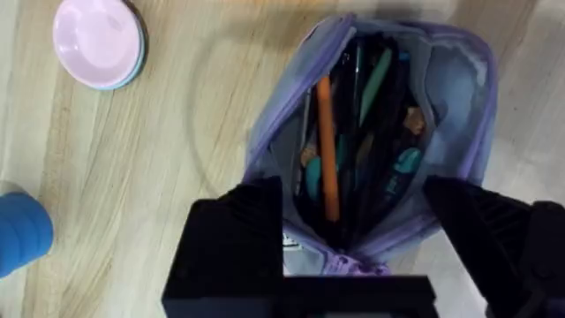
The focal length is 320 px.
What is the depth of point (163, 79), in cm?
28.6
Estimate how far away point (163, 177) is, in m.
0.30
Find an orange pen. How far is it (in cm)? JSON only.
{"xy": [328, 141], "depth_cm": 23.4}
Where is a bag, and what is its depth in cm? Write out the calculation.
Pixel: (452, 85)
Endpoints: (251, 136), (485, 162)
Span in the image = sqrt((485 - 251)**2 + (162 - 136)**2) = 235 px
Real span ~ 13.7 cm
Distance = focal length * real span / span in the image = 320 * 13.7 / 235 = 18.7 cm
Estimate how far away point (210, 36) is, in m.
0.27
